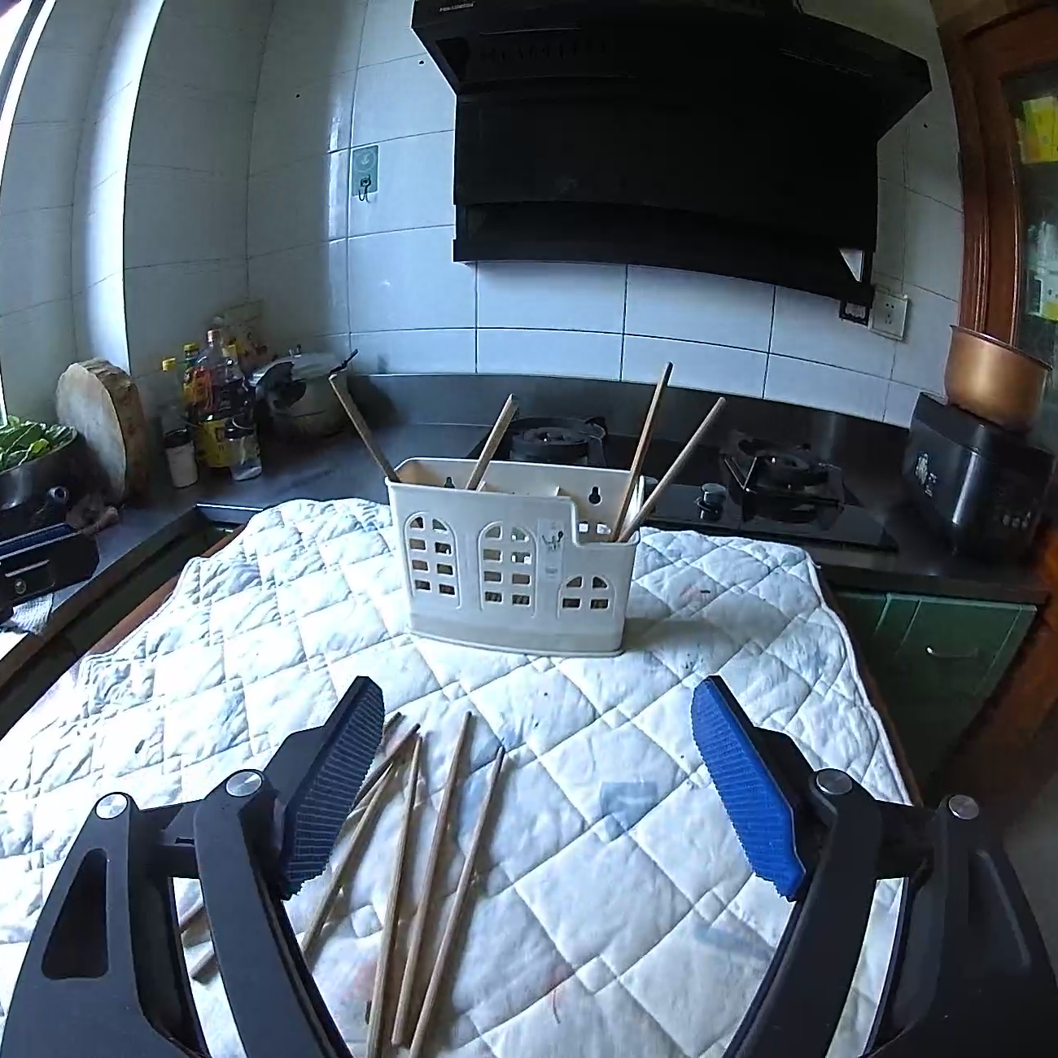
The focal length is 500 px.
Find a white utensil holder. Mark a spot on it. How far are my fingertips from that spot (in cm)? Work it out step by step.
Where the fingertips would meet: pixel (537, 692), depth ≈ 12.9 cm
White utensil holder: pixel (515, 563), depth ≈ 37.8 cm
Ahead = object depth − fingertip depth = 37.8 − 12.9 = 24.9 cm
Right of the fingertips ≈ -1.4 cm
Down from the fingertips ≈ -3.0 cm
Straight-line distance = √(ahead² + right² + down²) = √(24.9² + (-1.4)² + (-3.0)²) = 25.1 cm
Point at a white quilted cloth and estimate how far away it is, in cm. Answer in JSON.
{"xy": [618, 927], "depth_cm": 21.2}
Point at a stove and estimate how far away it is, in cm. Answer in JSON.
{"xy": [772, 490], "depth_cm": 78.7}
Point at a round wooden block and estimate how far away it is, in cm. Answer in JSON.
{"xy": [108, 435], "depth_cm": 64.1}
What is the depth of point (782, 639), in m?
0.429
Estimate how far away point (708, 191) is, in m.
0.741
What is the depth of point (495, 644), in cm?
41.9
